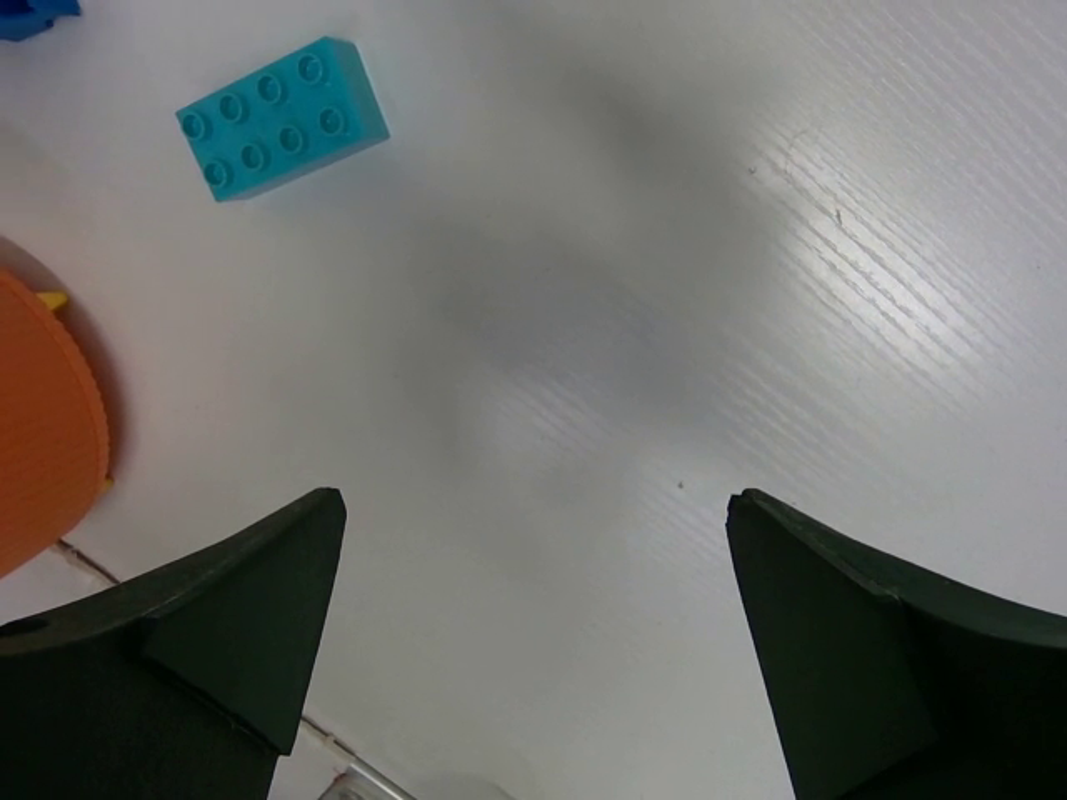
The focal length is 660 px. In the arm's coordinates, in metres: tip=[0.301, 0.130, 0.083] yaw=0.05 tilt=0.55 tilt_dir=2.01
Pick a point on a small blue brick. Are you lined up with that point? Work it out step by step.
Small blue brick: at (305, 112)
Going straight down, the gripper lands at: (597, 375)
Offset right in the picture ≈ -0.093 m
Offset up in the picture ≈ 0.090 m
Picture right, in the arm's axes = (cos(yaw), sin(yaw)) = (cos(0.05), sin(0.05)) = (0.999, 0.050)
Picture up, in the arm's axes = (-sin(yaw), cos(yaw)) = (-0.050, 0.999)
Move = offset right · picture right + offset up · picture up = -0.093 · (0.999, 0.050) + 0.090 · (-0.050, 0.999) = (-0.097, 0.085) m
New position = tip + move = (0.301, 0.130) + (-0.097, 0.085) = (0.204, 0.215) m
Distance to move = √((-0.097)² + 0.085²) = 0.129 m
Lined up (within 0.02 m)? 0.129 ≥ 0.02, so no
